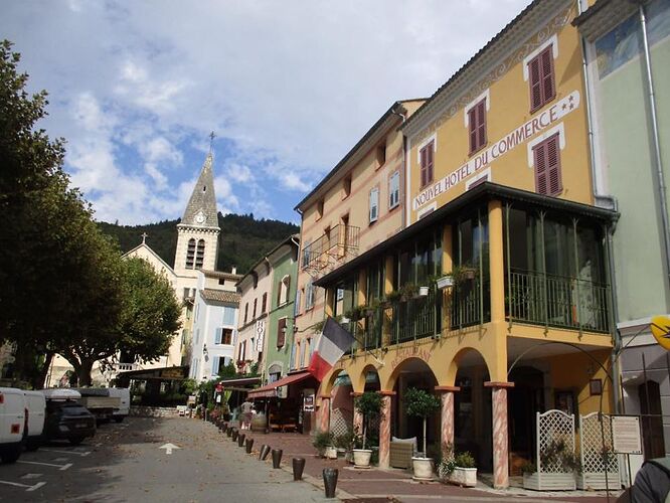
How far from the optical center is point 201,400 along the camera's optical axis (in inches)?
1811

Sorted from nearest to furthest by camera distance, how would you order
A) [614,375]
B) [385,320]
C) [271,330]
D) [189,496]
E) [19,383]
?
[189,496], [614,375], [385,320], [19,383], [271,330]

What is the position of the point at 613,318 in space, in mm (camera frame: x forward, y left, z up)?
(12977, -5953, -1432)

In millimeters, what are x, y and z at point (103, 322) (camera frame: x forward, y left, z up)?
(25469, 9741, -2979)

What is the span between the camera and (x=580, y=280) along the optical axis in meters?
13.0

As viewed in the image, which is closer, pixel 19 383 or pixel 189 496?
pixel 189 496

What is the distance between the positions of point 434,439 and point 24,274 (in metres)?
13.0

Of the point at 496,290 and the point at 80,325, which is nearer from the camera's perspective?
the point at 496,290

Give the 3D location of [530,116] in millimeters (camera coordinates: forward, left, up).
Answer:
(15688, -5063, 3501)

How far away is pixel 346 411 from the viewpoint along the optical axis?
22594mm

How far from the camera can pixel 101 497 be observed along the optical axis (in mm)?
10414

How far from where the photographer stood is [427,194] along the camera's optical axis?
20.1 metres

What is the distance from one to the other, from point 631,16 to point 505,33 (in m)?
3.99

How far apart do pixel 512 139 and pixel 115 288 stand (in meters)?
17.6

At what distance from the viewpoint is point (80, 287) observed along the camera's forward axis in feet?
67.2

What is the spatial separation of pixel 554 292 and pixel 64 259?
14.3 meters

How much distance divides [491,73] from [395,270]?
20.6 feet

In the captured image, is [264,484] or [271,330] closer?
[264,484]

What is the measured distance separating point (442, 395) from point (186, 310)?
188ft

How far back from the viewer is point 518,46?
16453mm

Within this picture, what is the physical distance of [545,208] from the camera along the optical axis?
520 inches

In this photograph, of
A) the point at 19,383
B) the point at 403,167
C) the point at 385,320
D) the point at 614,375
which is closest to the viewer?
the point at 614,375

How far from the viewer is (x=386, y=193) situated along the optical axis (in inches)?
916
